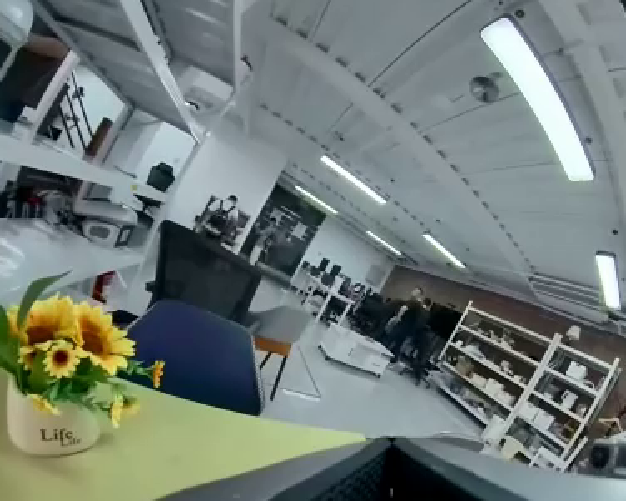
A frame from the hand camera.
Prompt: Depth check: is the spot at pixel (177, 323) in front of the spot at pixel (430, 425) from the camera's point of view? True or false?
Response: True

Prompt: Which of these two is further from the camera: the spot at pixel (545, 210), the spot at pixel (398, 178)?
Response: The spot at pixel (398, 178)

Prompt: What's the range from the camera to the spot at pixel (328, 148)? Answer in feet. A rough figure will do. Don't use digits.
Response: Fifteen feet

